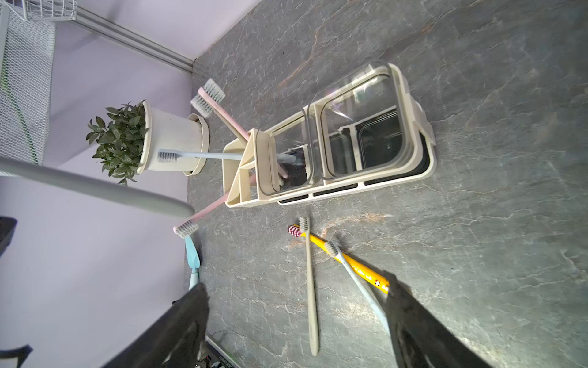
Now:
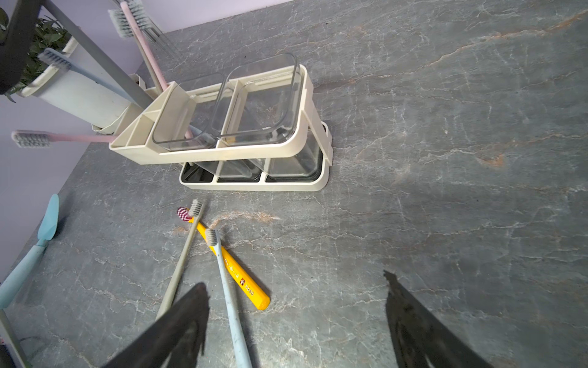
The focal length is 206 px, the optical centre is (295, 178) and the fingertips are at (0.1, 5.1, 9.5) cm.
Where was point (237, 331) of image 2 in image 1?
[388, 324]
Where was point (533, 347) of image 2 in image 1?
out of view
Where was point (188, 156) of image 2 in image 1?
[297, 196]
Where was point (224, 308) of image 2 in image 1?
[366, 305]
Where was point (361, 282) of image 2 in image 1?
[521, 266]
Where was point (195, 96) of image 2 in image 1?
[274, 132]
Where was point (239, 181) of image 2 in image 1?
[336, 191]
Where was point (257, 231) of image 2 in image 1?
[371, 232]
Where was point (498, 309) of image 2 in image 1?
out of view
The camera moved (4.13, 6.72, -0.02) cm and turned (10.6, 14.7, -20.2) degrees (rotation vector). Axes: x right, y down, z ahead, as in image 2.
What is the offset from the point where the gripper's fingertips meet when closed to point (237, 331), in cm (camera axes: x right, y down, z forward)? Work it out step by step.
In image 1: (388, 324)
Lens distortion: small
Corrected for the turn = (388, 324) rotated by (-10.6, -14.7, 20.2) degrees = (273, 398)
Disparity in y = 398 - 331 = 67 px
Pixels from centre = 398 - 178 = 220 px
Depth = (focal length · move down - pixels from centre · move ahead) / disparity = (206 · 6.72 - 220 · (-0.02)) / 67 = (1384.32 - (-4.4)) / 67 = 1388.72 / 67 = 20.7 cm
Right of the camera ≈ -5.8 cm
Down from the camera ≈ 14.4 cm
From the fingertips = (right, down, depth) - fingertips = (-5.8, 14.4, 20.7) - (0.1, 5.1, 9.5) = (-5.9, 9.3, 11.2) cm
Between the fingers? no
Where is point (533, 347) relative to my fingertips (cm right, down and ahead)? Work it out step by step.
In image 1: out of view, so can't triangulate
Depth by eye ≈ 14.1 cm
Right of the camera ≈ 16.3 cm
Down from the camera ≈ 10.8 cm
From the fingertips = (right, down, depth) - fingertips = (16.3, 10.8, 14.1) - (0.1, 5.1, 9.5) = (16.2, 5.7, 4.6) cm
Between the fingers? no
